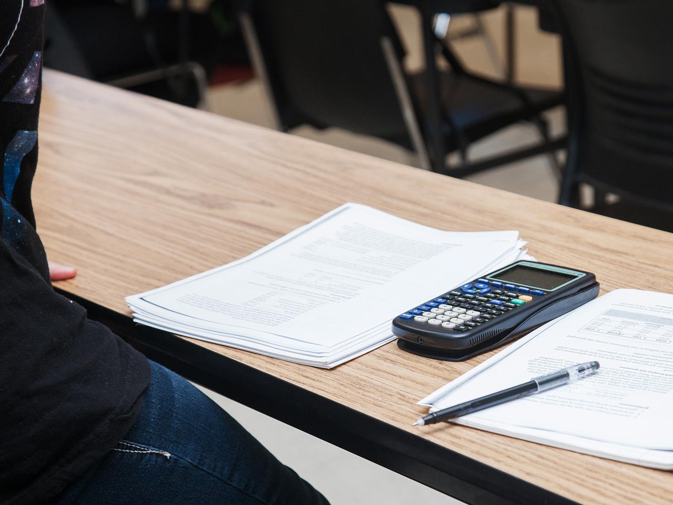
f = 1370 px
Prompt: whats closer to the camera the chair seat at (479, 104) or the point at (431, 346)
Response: The point at (431, 346)

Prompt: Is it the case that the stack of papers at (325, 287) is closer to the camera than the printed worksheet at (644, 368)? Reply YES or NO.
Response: NO

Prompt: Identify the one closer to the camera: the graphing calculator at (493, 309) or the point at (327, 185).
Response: The graphing calculator at (493, 309)

